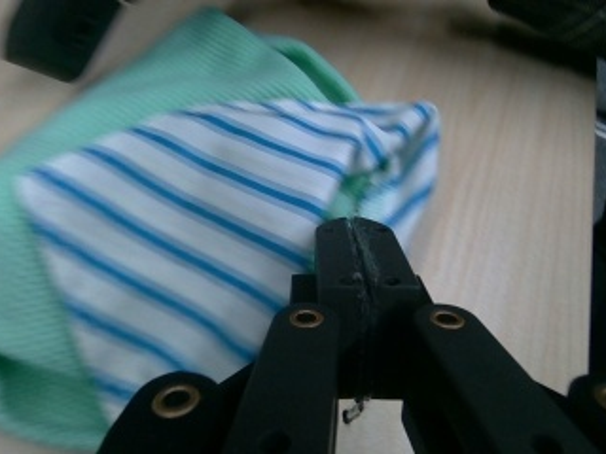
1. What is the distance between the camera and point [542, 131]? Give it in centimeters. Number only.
20.8
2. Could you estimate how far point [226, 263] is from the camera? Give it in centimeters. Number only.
11.8
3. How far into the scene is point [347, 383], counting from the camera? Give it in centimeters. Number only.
7.8
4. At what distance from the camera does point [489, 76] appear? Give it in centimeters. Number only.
22.0
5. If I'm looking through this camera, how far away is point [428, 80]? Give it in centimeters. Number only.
21.2
